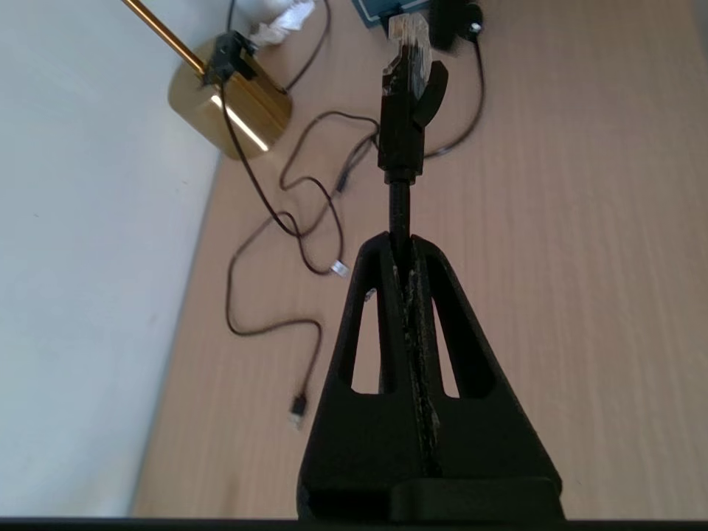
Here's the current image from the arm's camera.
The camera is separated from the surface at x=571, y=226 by 39.3 cm.
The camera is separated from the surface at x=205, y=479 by 45.2 cm.
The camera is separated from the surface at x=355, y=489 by 6.7 cm.
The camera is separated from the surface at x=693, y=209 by 35.5 cm.
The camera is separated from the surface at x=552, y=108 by 45.0 cm.
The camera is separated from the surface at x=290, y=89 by 65.0 cm.
